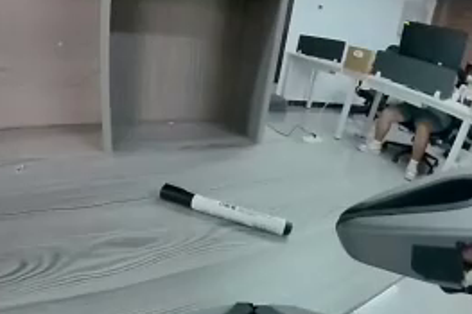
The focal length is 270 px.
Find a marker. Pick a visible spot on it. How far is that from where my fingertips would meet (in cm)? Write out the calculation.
Where the fingertips would meet: at (272, 300), depth ≈ 11.0 cm
Marker: at (223, 209), depth ≈ 28.2 cm
Ahead = object depth − fingertip depth = 28.2 − 11.0 = 17.2 cm
Right of the fingertips ≈ -4.0 cm
Down from the fingertips ≈ -1.8 cm
Straight-line distance = √(ahead² + right² + down²) = √(17.2² + (-4.0)² + (-1.8)²) = 17.8 cm
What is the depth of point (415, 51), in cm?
204.7
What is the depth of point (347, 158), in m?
2.330
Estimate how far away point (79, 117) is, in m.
0.428
